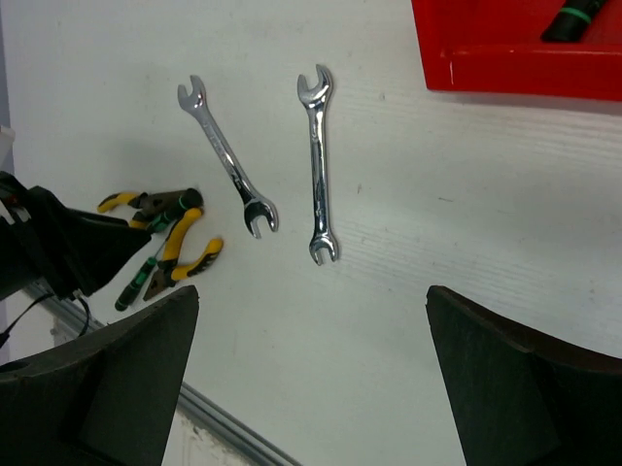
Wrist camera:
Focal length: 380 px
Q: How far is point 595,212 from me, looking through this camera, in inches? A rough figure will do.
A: 8 in
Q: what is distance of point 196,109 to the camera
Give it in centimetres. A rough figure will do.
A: 36 cm
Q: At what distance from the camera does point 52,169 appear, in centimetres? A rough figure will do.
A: 55 cm
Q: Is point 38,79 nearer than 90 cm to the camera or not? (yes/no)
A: Yes
